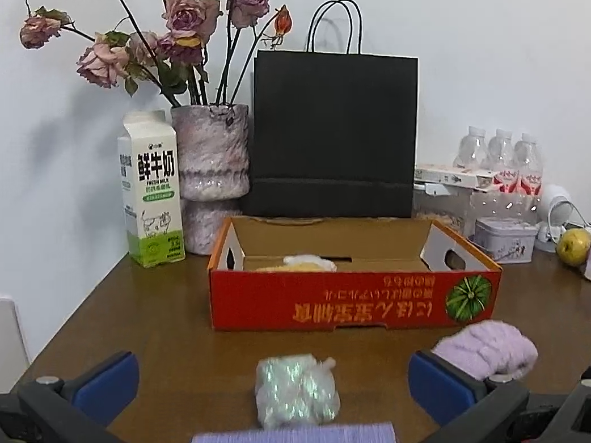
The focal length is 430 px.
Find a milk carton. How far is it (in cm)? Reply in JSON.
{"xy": [148, 162], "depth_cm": 58.5}
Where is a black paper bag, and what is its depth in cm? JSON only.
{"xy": [334, 118], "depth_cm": 61.6}
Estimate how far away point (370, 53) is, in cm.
68.3
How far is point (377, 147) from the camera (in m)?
0.623
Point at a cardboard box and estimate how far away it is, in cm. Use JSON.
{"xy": [406, 259], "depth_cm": 65.7}
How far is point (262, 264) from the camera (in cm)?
63.8
